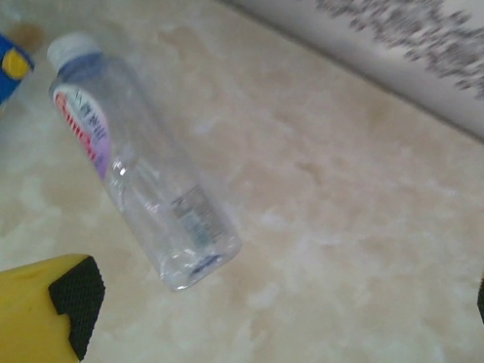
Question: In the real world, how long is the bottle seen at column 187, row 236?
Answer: Around 7.1 in, longest side.

